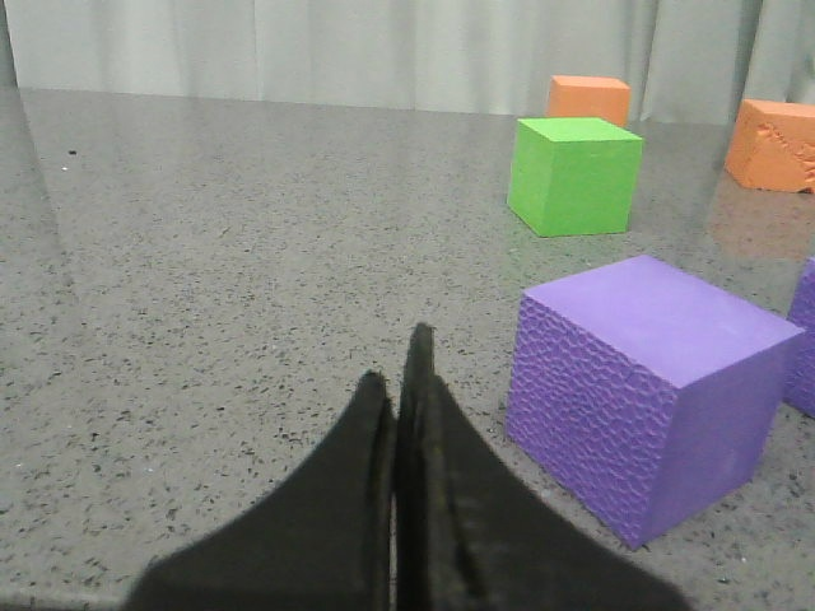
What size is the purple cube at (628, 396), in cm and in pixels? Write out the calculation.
True size ≈ 8.3 cm
Edges: (516, 345), (758, 455)
Size in the image = √((758 - 516)² + (455 - 345)²) = 266 px
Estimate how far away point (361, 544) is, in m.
0.064
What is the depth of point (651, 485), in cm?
17.4
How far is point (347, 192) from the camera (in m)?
0.460
